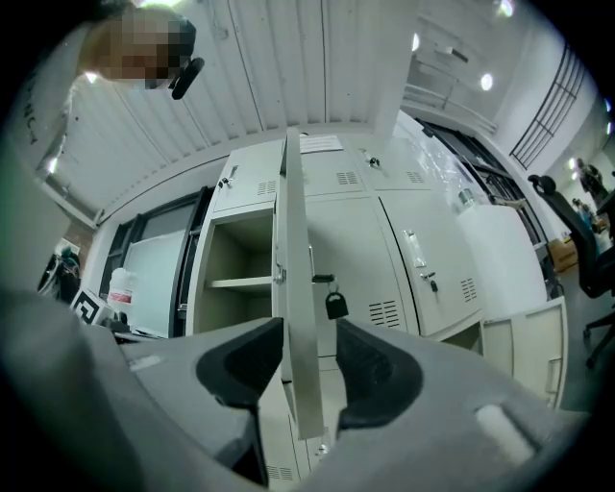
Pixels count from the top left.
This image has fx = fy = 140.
Q: Out of pixel (381, 279) and pixel (249, 159), which one is the farther away? Format: JSON
A: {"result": "pixel (249, 159)"}
Q: Tell me the distance from the viewpoint to pixel (320, 320). (in cm) Format: JSON
A: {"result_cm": 30.8}
Q: Find the distance between pixel (315, 229) and the camera. (in cm) Format: JSON
A: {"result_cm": 40.9}
Q: Depth of pixel (406, 262) from the viewer (cm)? Format: JSON
A: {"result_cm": 34.2}
